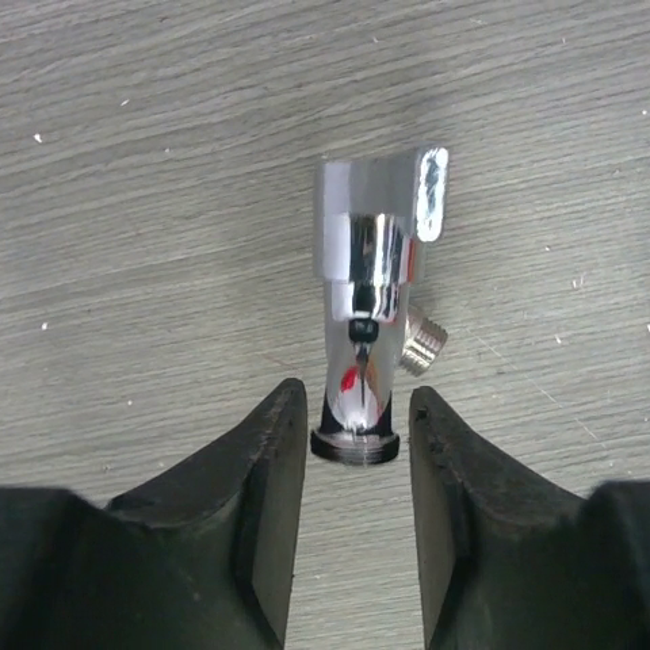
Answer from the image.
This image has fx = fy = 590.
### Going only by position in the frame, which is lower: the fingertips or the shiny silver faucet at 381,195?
The fingertips

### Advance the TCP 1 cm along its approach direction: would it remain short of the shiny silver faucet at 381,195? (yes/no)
Yes

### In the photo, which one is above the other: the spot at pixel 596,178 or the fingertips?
The spot at pixel 596,178

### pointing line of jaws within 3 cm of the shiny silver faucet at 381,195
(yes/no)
No

